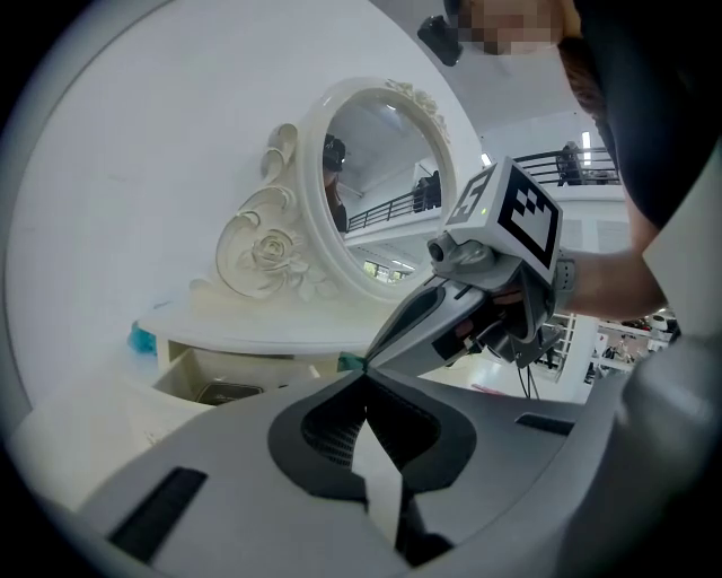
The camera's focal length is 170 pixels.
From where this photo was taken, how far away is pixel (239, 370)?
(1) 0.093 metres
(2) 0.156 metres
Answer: (2)
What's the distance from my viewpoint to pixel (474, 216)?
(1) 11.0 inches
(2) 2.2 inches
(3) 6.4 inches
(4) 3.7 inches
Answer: (4)
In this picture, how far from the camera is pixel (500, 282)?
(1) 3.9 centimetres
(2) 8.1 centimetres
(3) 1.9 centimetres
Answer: (2)
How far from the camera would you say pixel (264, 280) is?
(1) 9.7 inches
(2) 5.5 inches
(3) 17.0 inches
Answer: (1)
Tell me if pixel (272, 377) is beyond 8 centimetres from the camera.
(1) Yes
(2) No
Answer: (1)
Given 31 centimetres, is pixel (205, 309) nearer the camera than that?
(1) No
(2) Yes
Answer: (2)
